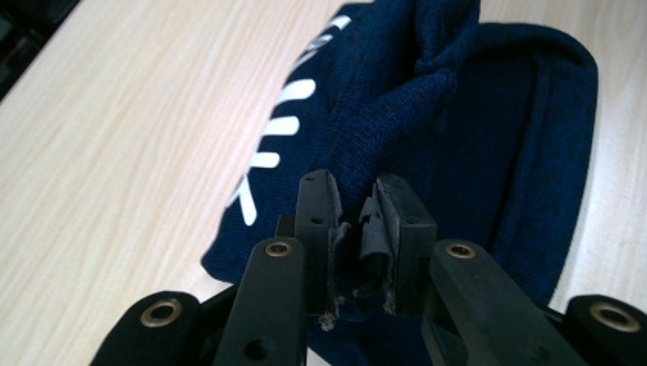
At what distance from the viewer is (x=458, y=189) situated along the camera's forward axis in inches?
7.66

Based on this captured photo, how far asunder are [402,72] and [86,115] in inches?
12.39

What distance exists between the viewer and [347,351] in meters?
0.17

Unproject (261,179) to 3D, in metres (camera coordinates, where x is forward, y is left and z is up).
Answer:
(0.171, 0.032, 0.002)

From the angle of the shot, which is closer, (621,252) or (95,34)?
(621,252)

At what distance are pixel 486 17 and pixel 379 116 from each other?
193mm

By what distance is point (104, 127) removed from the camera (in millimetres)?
301

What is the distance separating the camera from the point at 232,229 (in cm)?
18.1

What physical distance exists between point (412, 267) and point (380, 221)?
1.7 centimetres

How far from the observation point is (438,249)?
0.236 ft

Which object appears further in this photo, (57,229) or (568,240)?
(57,229)

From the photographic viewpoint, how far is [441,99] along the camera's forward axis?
111mm

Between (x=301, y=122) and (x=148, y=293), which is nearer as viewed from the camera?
(x=301, y=122)

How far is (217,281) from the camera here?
21.2 cm

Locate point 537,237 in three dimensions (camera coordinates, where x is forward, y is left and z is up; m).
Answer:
(0.173, -0.113, -0.028)

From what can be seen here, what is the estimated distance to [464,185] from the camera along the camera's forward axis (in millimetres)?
195

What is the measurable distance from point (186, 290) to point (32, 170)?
21.7cm
